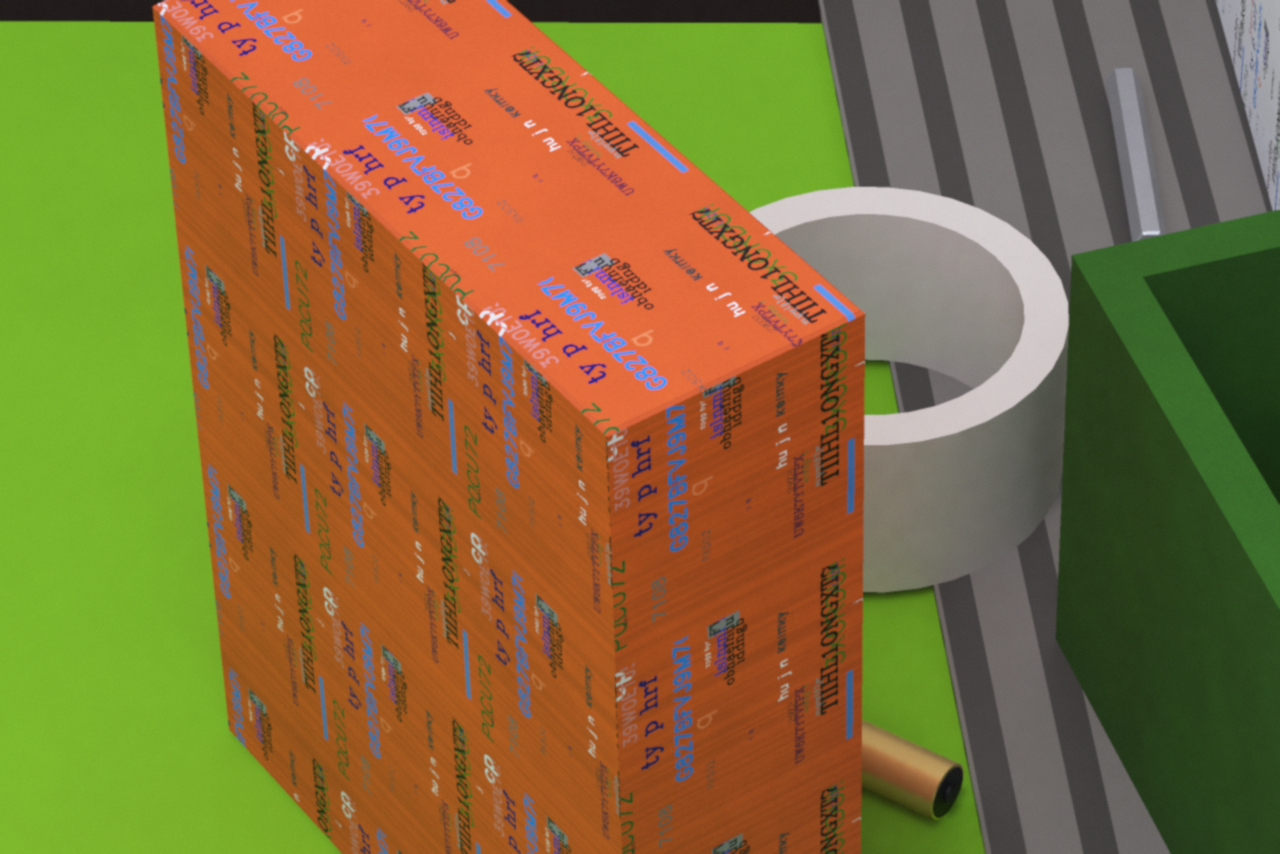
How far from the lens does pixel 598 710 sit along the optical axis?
104.5 cm

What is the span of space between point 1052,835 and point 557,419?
0.245m

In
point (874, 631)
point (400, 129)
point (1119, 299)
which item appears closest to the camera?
point (400, 129)

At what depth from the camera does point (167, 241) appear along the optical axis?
4.510 ft

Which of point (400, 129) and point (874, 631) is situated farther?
point (874, 631)

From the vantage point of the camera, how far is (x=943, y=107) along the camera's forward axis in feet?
4.611

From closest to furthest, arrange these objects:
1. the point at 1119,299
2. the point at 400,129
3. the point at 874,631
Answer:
1. the point at 400,129
2. the point at 1119,299
3. the point at 874,631

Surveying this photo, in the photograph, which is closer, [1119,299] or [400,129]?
[400,129]

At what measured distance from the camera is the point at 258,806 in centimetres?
121.8

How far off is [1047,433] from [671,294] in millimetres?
264

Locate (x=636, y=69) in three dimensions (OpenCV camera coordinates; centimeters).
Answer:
(-0.1, -9.8, 142.6)

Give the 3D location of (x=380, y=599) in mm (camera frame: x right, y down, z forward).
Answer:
(-56, 37, 1120)

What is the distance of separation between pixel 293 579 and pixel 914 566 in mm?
175

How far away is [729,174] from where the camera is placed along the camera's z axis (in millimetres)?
1390

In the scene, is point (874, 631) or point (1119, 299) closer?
point (1119, 299)

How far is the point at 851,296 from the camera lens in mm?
1314

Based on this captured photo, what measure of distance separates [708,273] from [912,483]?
228mm

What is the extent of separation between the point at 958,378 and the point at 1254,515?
0.224 m

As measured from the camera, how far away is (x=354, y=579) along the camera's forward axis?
112.8 cm

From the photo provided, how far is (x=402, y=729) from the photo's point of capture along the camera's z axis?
3.741ft

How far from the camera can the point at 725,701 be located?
1.056 m

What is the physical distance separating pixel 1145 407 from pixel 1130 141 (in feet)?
0.817

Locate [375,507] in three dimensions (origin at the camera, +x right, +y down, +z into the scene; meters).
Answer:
(-0.056, 0.017, 1.101)
